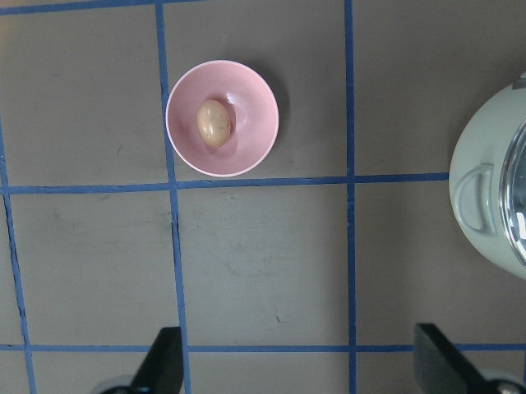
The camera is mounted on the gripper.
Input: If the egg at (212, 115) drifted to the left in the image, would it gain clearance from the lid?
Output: Yes.
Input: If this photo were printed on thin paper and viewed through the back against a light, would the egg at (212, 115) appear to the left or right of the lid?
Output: Right.
